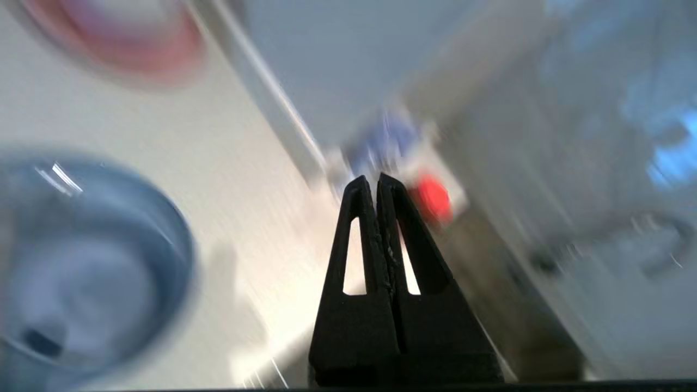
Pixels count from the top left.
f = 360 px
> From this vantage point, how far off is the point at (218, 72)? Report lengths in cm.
52.7 cm.
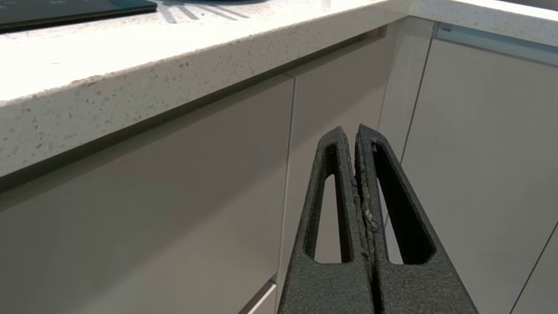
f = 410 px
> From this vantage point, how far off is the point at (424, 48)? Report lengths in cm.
72.6 cm.
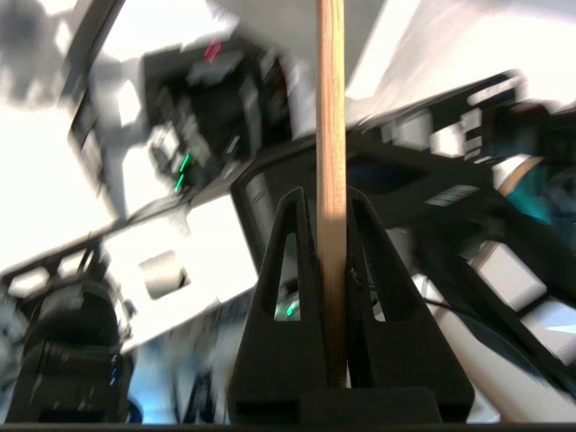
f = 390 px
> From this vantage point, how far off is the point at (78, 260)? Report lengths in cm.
43.5 cm.
